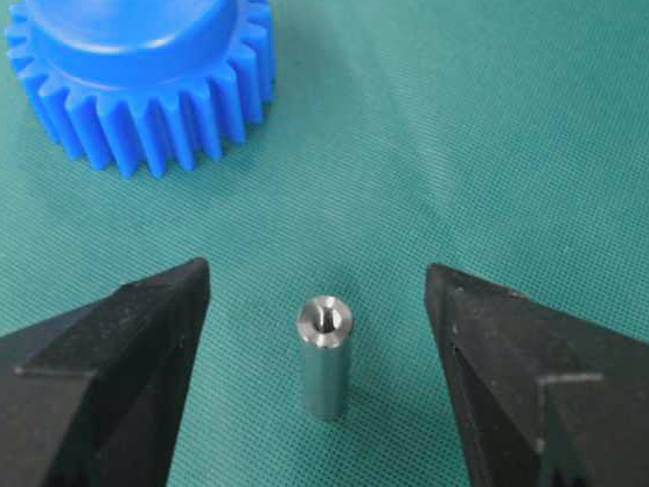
The green cloth at [536, 140] and the pin at [326, 356]: which one is nearer to the camera? Return JSON.
Answer: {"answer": "pin"}
Would you say the gear at [144, 65] is behind the spot at [141, 332], depth-wise, from the camera's view? Return JSON.
Answer: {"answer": true}
Depth to the spot at [593, 237], please. I need it in metres. Return JSON.
Answer: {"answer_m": 0.224}
Which is farther away in this picture, the spot at [535, 51] or the spot at [535, 391]? Return JSON.
Answer: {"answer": "spot at [535, 51]"}
For this image, determine the depth of the spot at [472, 421]. I need it in metres. Return JSON.
Answer: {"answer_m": 0.135}
Which of the two, the spot at [67, 471] or the spot at [535, 113], is further from the camera? Return JSON.
Answer: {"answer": "spot at [535, 113]"}
